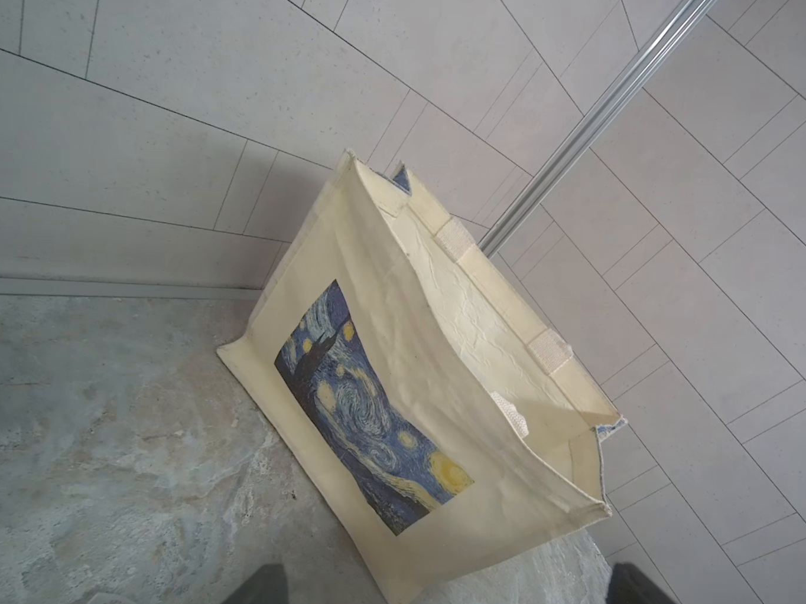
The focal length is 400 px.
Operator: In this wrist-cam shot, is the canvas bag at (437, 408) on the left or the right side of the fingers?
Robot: left
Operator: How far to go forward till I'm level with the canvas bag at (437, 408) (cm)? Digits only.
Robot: 20.1
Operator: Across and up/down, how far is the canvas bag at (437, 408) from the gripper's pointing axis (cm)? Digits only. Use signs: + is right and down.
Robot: -1.0, 9.3
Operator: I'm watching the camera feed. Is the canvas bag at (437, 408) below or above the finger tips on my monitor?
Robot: above
